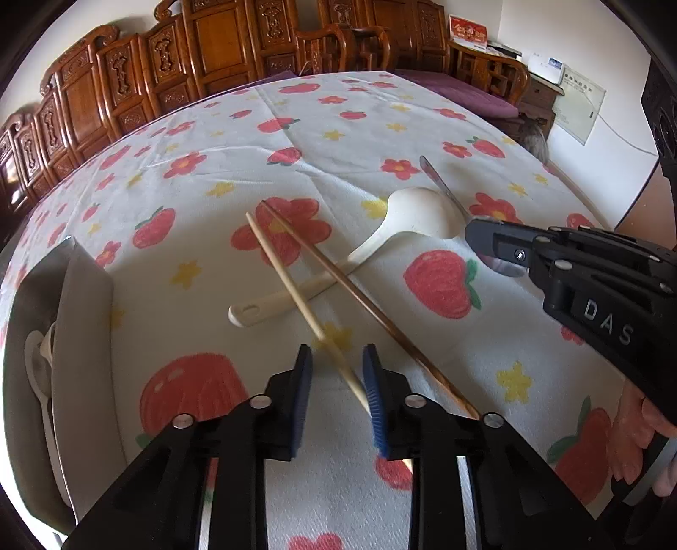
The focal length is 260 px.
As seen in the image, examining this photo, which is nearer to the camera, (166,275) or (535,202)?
(166,275)

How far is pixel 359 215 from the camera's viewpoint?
18.3cm

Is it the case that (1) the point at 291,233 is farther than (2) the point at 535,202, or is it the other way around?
(2) the point at 535,202

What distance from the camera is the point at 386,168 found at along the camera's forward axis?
0.217 meters

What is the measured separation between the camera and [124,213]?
0.673 ft

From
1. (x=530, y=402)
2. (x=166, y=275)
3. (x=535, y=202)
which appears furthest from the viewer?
(x=535, y=202)

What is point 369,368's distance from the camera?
10.2 centimetres

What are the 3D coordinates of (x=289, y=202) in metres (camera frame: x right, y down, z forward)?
(-0.038, -0.066, 0.192)

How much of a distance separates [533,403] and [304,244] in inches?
6.91

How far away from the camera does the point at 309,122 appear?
277mm

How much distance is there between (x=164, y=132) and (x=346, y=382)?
1.609 feet

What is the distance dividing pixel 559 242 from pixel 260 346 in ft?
0.535

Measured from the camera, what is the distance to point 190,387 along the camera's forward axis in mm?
120

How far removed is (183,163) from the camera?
24.3 centimetres

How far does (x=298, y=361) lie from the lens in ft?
0.344

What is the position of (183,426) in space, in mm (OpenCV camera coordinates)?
(-48, 43, 62)

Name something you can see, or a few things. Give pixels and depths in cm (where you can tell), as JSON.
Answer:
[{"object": "pale chopstick", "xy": [296, 292], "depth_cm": 14.5}, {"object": "steel tray", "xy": [81, 296]}, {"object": "white ladle", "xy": [423, 212], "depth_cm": 15.3}]

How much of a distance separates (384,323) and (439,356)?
0.115 ft
